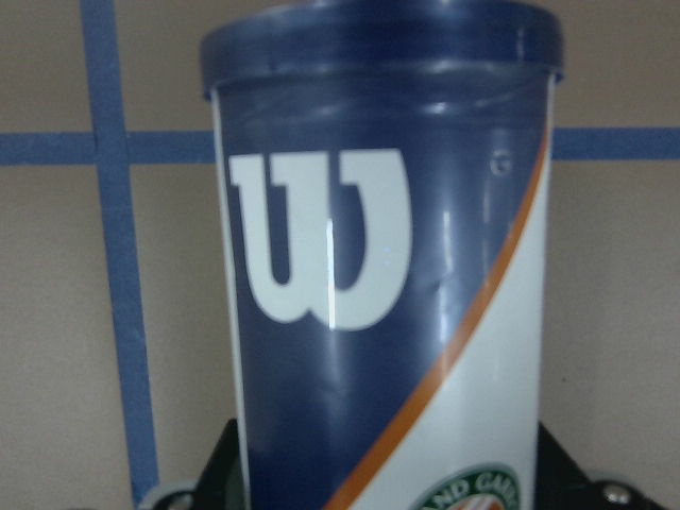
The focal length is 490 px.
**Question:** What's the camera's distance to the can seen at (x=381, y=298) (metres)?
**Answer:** 0.084 m.

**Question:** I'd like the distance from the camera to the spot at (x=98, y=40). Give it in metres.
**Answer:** 0.147 m.

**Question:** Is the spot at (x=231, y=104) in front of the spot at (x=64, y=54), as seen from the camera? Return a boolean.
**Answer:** True

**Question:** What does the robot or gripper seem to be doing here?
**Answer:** Picking up or holding a container

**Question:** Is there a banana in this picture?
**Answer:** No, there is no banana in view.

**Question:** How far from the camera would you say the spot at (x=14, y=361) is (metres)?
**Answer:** 0.165 m.

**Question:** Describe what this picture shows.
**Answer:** A dark blue and white Wilson tennis ball can with an orange stripe is seen up close in front of a beige surface marked with blue lines, with parts of a dark gripper at the bottom.

